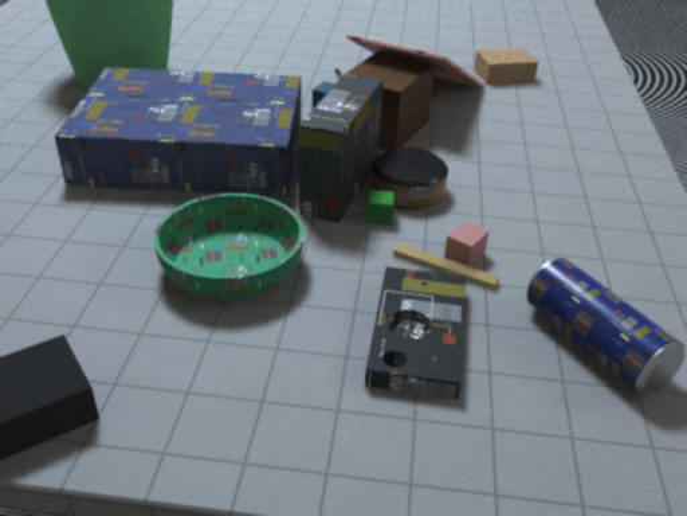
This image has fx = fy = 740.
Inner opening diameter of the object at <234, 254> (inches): 5 inches
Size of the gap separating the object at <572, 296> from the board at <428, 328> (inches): 2 inches
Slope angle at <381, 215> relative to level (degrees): 90 deg
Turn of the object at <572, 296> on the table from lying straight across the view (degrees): 59 deg
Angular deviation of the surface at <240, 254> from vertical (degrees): 90 deg
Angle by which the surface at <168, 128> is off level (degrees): 0 deg
